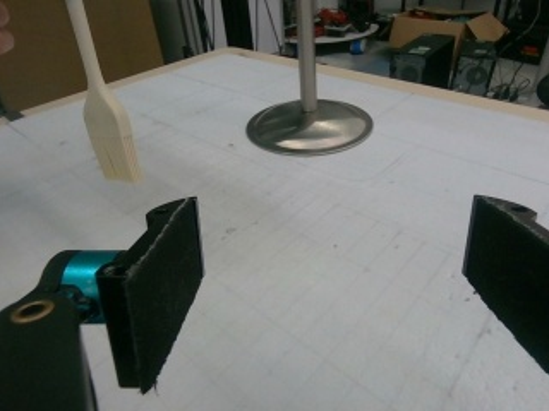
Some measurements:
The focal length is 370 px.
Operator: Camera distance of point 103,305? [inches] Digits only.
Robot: 2.6
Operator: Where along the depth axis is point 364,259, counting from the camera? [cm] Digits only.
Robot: 26.0
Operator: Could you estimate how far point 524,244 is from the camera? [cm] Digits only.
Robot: 7.9
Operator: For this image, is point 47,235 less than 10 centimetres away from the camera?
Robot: No
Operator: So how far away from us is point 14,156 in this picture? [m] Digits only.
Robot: 0.439
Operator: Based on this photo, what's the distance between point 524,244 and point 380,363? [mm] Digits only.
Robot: 142
